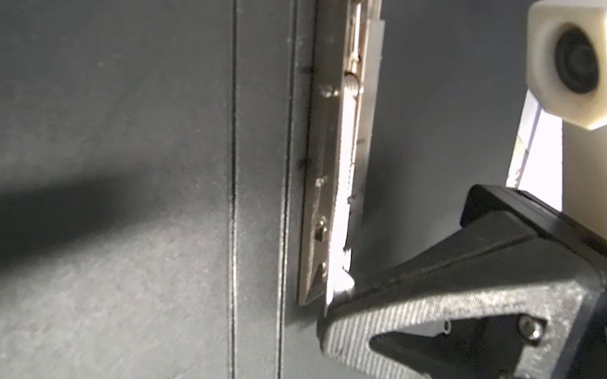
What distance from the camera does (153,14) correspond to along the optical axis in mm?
84

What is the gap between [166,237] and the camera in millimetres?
100

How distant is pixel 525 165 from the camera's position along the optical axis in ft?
1.137

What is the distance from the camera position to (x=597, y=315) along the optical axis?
13.9 cm

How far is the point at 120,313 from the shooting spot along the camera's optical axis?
0.094 m

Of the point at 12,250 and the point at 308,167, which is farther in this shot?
the point at 308,167

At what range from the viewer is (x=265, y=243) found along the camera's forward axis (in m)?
0.127

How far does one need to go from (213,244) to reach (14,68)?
5.6 cm

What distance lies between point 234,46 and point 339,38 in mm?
31

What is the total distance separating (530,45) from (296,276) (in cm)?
9.9

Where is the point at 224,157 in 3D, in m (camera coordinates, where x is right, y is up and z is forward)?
(-0.019, 0.007, 0.107)

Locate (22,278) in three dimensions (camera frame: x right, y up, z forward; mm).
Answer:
(-49, -14, 78)

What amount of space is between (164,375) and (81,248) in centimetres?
4.1

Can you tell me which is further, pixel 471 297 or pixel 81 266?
pixel 471 297

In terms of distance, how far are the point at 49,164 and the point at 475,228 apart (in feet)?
0.446

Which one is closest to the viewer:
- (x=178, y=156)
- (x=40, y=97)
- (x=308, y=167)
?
(x=40, y=97)

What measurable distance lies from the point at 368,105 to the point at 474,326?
9.0 cm

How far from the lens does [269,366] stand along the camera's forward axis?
0.473 feet

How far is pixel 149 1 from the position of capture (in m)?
0.083

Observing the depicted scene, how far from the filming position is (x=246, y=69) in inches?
4.14

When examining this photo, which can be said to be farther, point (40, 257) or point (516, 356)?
point (516, 356)

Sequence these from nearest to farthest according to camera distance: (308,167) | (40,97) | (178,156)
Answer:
(40,97)
(178,156)
(308,167)

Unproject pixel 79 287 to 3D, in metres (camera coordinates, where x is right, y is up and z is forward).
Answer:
(-0.043, -0.018, 0.086)
